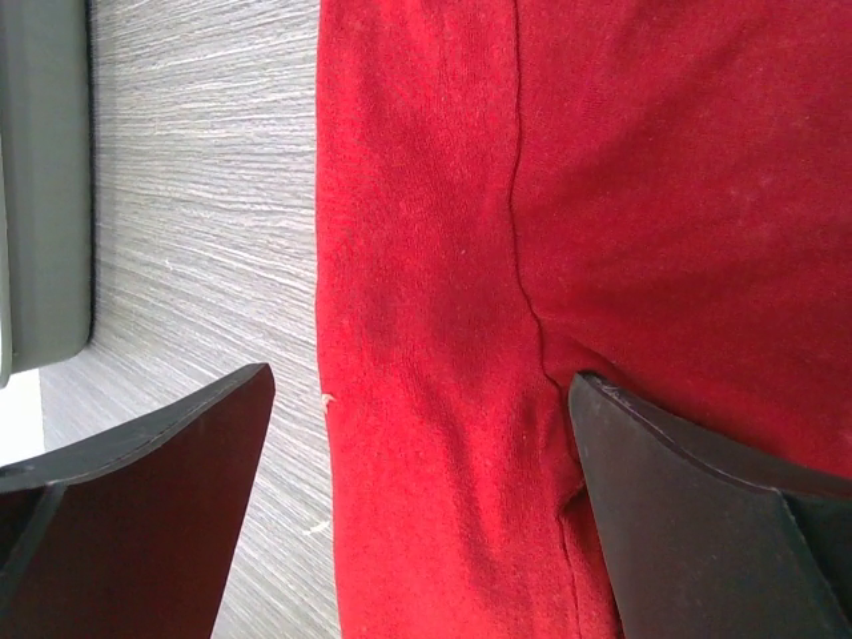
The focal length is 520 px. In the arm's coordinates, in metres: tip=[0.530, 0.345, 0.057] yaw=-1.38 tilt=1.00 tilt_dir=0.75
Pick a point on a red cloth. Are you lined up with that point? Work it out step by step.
Red cloth: pixel (566, 187)
Spot straight below the gripper: (461, 371)
Offset right in the picture ≈ 0.034 m
Offset up in the picture ≈ 0.054 m
Picture right, in the arm's axes = (cos(yaw), sin(yaw)) = (cos(-1.38), sin(-1.38)) = (0.190, -0.982)
Picture up, in the arm's axes = (-sin(yaw), cos(yaw)) = (0.982, 0.190)
Move = offset right × picture right + offset up × picture up = 0.034 × (0.190, -0.982) + 0.054 × (0.982, 0.190) = (0.059, -0.023) m
Goal = tip + move = (0.530, 0.345) + (0.059, -0.023) = (0.589, 0.322) m
Length of the move = √(0.059² + (-0.023)²) = 0.063 m
Lined up (within 0.02 m)? 0.063 ≥ 0.02, so no
